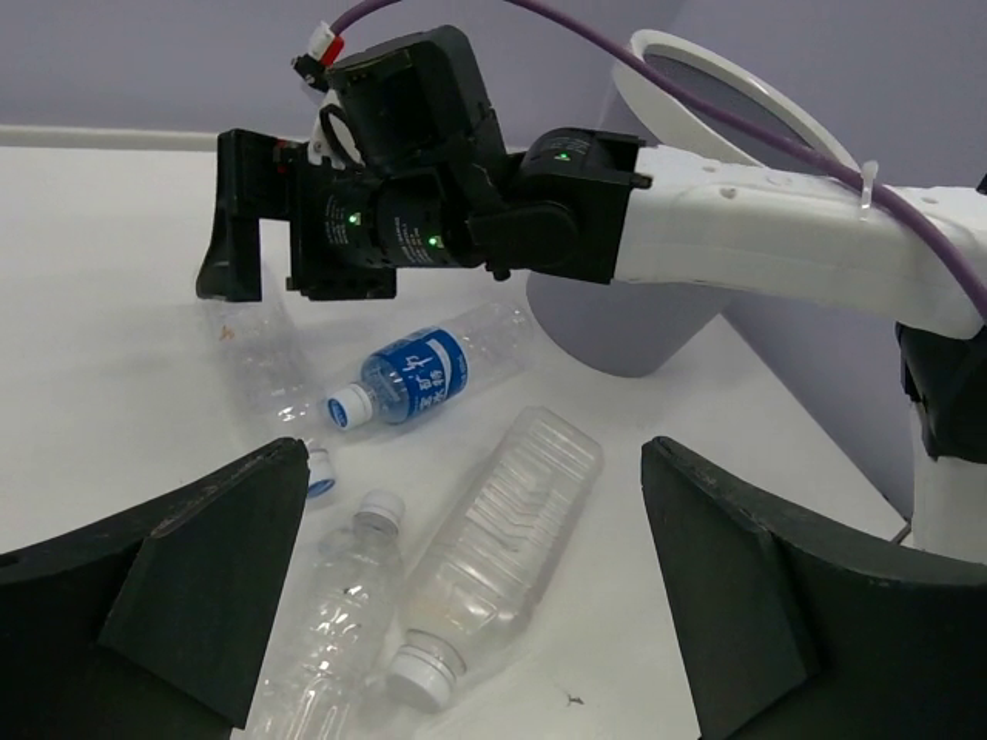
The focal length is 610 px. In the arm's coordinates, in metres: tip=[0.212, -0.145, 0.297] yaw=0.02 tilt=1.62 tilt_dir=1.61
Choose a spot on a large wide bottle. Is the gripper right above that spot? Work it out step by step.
Large wide bottle: pixel (478, 585)
Where the gripper would land: (298, 712)
Error right in the image ≈ 0.084 m
Error up in the image ≈ 0.064 m
Image right, in the arm's axes = (cos(yaw), sin(yaw)) = (cos(0.02), sin(0.02)) = (1.000, 0.020)
Image up, in the arm's axes = (-sin(yaw), cos(yaw)) = (-0.020, 1.000)
Move = error right × image right + error up × image up = 0.084 × (1.000, 0.020) + 0.064 × (-0.020, 1.000) = (0.083, 0.066) m
New position = tip + move = (0.212, -0.145) + (0.083, 0.066) = (0.295, -0.079) m
Distance to move = √(0.083² + 0.066²) = 0.106 m
Lined up (within 0.02 m)? 0.106 ≥ 0.02, so no
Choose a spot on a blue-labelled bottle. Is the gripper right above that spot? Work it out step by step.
Blue-labelled bottle: pixel (460, 361)
Where the gripper would land: (298, 712)
Error right in the image ≈ 0.072 m
Error up in the image ≈ 0.268 m
Image right, in the arm's axes = (cos(yaw), sin(yaw)) = (cos(0.02), sin(0.02)) = (1.000, 0.020)
Image up, in the arm's axes = (-sin(yaw), cos(yaw)) = (-0.020, 1.000)
Move = error right × image right + error up × image up = 0.072 × (1.000, 0.020) + 0.268 × (-0.020, 1.000) = (0.067, 0.269) m
New position = tip + move = (0.212, -0.145) + (0.067, 0.269) = (0.279, 0.124) m
Distance to move = √(0.067² + 0.269²) = 0.277 m
Lined up (within 0.02 m)? 0.277 ≥ 0.02, so no
